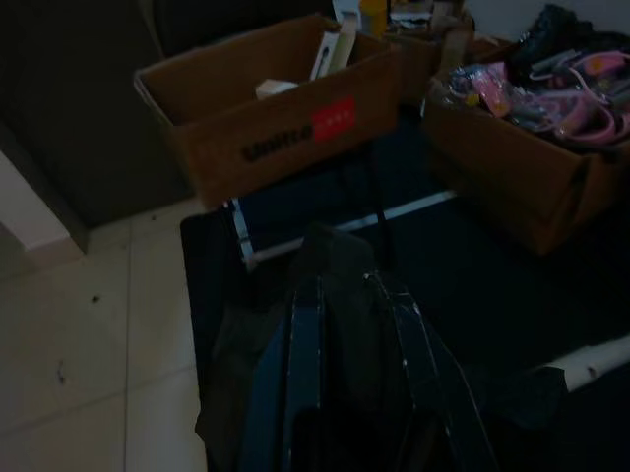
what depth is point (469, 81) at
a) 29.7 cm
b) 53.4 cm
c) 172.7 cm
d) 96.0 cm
d
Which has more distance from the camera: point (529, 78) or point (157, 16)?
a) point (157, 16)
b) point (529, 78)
b
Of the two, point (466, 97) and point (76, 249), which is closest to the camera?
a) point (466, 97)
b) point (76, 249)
a
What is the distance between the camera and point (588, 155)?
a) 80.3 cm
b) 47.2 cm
a
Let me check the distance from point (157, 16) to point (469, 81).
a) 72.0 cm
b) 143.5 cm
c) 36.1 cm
a
